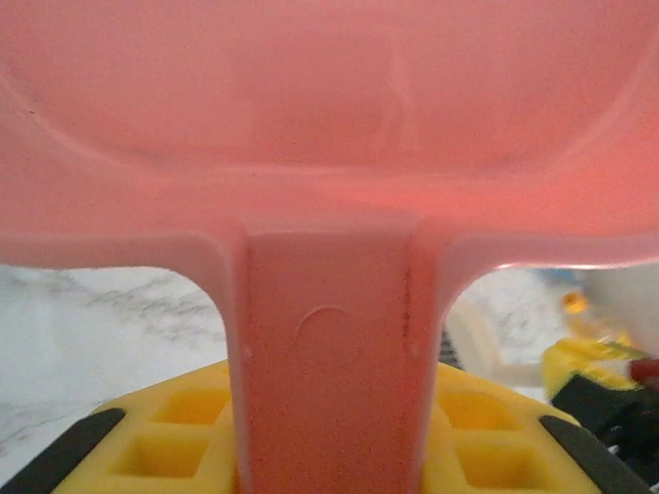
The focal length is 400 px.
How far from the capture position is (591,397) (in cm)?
27.8

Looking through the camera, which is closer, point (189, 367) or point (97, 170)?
point (97, 170)

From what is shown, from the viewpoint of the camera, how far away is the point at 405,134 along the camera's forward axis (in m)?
0.072

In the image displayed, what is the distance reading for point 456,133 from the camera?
2.84 inches

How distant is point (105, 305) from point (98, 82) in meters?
0.293

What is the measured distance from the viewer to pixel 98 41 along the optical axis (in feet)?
0.215

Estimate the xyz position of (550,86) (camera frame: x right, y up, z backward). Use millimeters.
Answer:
(39, 28, -70)

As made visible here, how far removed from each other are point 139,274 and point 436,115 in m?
0.319

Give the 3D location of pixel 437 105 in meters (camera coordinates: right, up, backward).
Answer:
(0.019, 0.025, -0.071)

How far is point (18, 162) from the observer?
65mm

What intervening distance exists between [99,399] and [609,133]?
344 millimetres

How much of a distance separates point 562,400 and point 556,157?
29.2 cm

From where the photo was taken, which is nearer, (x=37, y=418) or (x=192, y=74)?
(x=192, y=74)

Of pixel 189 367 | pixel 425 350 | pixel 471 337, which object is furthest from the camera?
pixel 471 337

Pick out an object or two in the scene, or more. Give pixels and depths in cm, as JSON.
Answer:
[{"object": "pink dustpan", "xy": [330, 134], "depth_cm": 7.1}]

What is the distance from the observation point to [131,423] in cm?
6.1

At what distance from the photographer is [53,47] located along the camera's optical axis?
2.58 inches

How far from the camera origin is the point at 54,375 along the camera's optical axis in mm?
287
